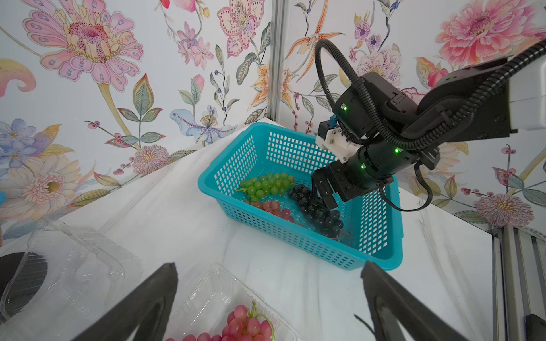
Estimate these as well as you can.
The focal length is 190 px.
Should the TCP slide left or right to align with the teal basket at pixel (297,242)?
right
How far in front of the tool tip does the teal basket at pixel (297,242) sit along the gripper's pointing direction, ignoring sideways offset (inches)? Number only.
7.7
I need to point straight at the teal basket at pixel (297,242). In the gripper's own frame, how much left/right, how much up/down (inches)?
right by 1.9, down by 7.5
